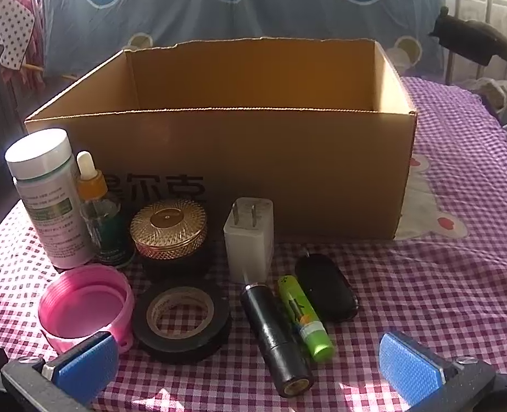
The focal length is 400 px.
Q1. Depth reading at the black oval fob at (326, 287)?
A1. 10.4 in.

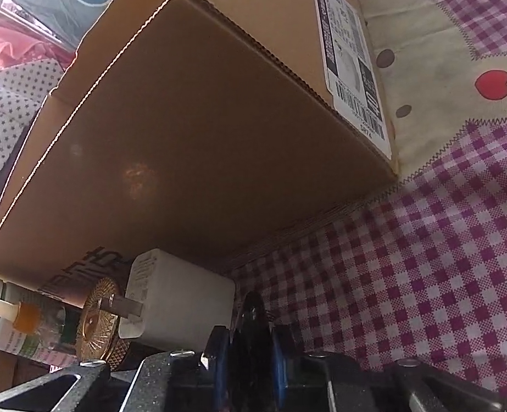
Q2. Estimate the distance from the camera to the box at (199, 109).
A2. 4.9 in.

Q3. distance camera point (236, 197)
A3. 6.6 in.

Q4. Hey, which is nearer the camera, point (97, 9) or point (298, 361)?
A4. Point (298, 361).

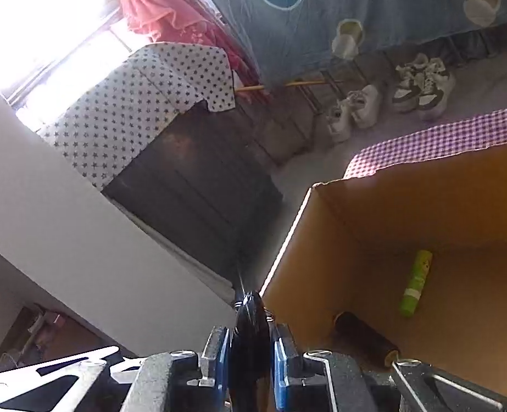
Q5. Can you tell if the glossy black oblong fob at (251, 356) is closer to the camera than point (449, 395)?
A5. No.

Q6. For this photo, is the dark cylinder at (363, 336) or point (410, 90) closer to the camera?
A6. The dark cylinder at (363, 336).

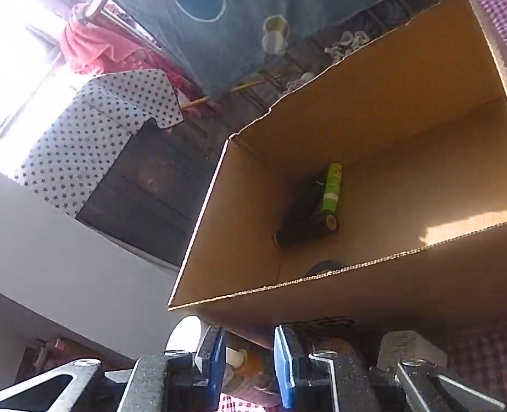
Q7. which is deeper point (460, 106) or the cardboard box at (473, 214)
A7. Point (460, 106).

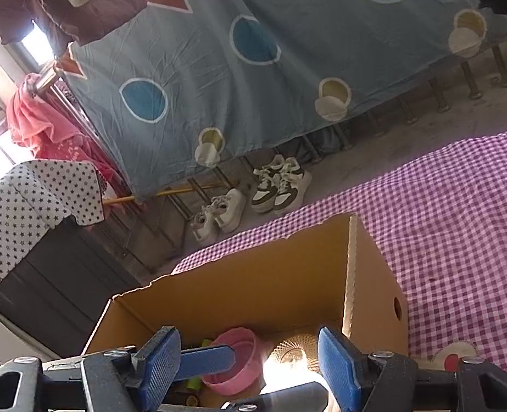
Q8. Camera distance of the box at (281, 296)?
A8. 14.2 in.

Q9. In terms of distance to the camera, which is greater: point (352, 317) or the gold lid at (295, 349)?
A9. The gold lid at (295, 349).

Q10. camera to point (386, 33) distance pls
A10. 49.8 in.

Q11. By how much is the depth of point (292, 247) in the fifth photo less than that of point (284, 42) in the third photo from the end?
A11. 50.1 in.

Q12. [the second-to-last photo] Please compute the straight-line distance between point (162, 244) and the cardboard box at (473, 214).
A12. 42.8 in.

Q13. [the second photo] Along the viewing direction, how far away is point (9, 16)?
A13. 58.9 in.

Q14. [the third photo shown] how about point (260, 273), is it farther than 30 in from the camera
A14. Yes.

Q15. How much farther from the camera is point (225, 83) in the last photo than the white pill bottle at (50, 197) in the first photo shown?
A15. 48.9 in.

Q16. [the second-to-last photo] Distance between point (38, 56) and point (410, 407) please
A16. 88.8 in.

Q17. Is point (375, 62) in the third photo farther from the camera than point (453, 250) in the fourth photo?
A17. Yes.

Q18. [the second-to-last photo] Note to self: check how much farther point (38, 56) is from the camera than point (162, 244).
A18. 22.3 in.

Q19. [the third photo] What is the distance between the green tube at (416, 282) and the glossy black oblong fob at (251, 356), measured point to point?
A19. 9.9 in.

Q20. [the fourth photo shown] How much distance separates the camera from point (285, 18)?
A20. 59.6 in.

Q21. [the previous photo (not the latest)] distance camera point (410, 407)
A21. 2.8 in.

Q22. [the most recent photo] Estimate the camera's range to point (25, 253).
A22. 43.1 in.

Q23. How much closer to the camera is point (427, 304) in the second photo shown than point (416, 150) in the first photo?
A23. 12.1 in.

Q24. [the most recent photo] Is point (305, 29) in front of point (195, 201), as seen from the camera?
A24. Yes.

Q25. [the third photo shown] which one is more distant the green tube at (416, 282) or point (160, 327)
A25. Point (160, 327).

